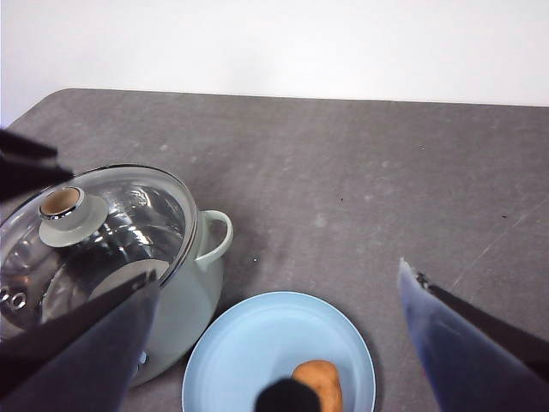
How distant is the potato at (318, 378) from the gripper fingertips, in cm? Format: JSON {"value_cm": 27.3}
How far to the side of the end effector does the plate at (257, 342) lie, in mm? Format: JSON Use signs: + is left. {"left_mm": 27}
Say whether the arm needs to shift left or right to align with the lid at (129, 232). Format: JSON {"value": "left"}
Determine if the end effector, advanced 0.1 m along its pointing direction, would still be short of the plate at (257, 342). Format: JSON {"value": true}
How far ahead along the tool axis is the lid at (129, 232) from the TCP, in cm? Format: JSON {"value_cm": 35.9}
